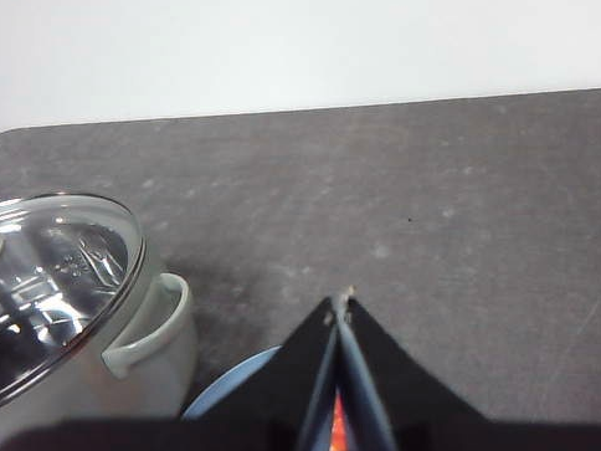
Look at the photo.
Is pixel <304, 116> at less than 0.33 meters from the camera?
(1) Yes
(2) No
(2)
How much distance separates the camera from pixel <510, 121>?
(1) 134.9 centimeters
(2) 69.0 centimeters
(2)
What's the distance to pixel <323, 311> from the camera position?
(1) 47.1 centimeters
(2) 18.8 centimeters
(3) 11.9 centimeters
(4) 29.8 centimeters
(3)
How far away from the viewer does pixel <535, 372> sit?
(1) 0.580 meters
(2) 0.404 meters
(2)
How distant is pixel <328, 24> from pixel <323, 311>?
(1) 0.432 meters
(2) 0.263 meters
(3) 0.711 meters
(3)
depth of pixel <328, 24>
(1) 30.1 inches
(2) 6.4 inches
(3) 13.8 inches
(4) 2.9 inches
(1)
